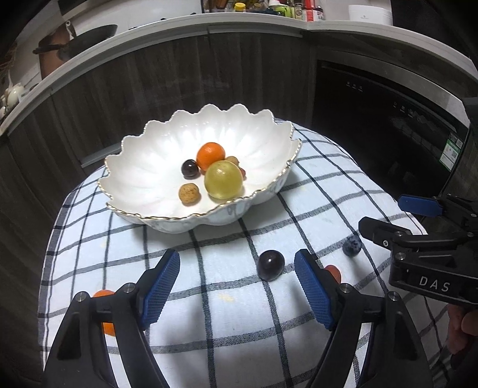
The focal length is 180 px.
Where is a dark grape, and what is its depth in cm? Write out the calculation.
Pixel: (189, 168)
Edges: (185, 160), (194, 178)
Size in pixels = √((194 − 185)² + (178 − 160)²) = 20 px
Actual size ≈ 3.0 cm
Distance from the camera = focal length × actual size / size in pixels = 180 × 3.0 / 20 = 27.0 cm
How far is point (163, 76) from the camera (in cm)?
44.7
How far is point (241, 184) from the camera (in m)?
0.22
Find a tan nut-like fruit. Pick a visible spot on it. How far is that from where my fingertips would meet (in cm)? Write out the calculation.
Where the fingertips would meet: at (236, 251), depth ≈ 13.1 cm
Tan nut-like fruit: at (188, 194), depth ≈ 21.7 cm
Forward = object depth − fingertip depth = 21.7 − 13.1 = 8.6 cm
Right of the fingertips ≈ -5.8 cm
Down from the fingertips ≈ -4.6 cm
Straight-line distance = √(forward² + right² + down²) = √(8.6² + (-5.8)² + (-4.6)²) = 11.3 cm
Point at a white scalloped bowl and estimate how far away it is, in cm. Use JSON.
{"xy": [149, 178], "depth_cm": 27.2}
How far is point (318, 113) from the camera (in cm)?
63.1
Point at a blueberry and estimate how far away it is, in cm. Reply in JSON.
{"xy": [352, 245], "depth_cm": 16.0}
